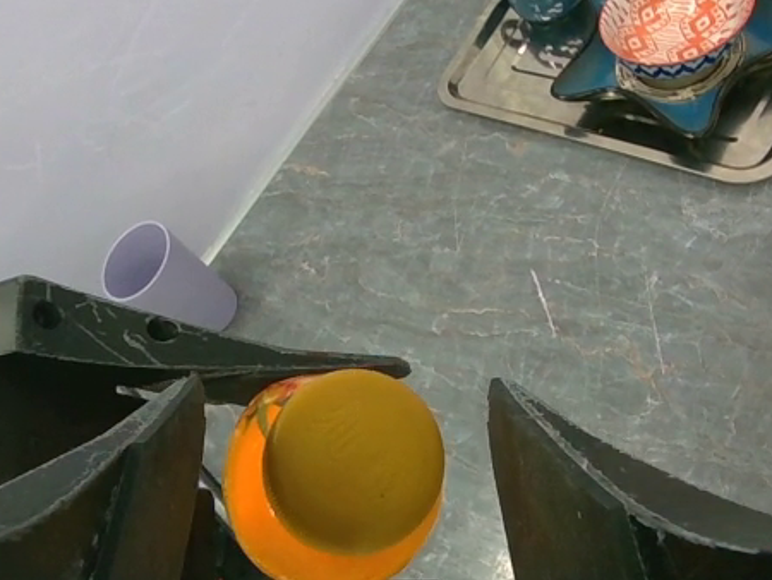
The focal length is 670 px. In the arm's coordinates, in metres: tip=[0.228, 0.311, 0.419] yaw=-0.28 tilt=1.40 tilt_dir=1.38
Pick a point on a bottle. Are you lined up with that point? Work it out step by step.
Bottle: at (337, 457)
Where the gripper would land if lowered vertically: (373, 411)
Gap right in the image ~ -0.008 m
Gap up in the image ~ -0.011 m
Image right, in the arm's axes = (cos(yaw), sin(yaw)) = (cos(-0.28), sin(-0.28)) = (0.961, -0.276)
Image up, in the arm's axes = (-sin(yaw), cos(yaw)) = (0.276, 0.961)
Move = gap right * image right + gap up * image up = -0.008 * (0.961, -0.276) + (-0.011) * (0.276, 0.961) = (-0.011, -0.008) m
New position = tip + move = (0.228, 0.311) + (-0.011, -0.008) = (0.217, 0.303) m
Distance to move = sqrt((-0.011)**2 + (-0.008)**2) = 0.014 m
Lined up (within 0.02 m)? 0.014 < 0.02, so yes
